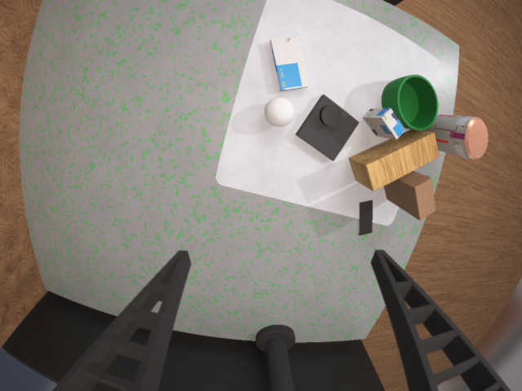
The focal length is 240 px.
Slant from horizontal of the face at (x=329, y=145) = 0°
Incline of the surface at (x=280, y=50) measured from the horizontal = 0°
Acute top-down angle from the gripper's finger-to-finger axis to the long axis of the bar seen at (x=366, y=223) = 81°
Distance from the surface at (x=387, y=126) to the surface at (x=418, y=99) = 12.9 cm
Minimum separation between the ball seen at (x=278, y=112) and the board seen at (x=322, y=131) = 2.1 cm
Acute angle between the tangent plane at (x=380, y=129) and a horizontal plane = 90°
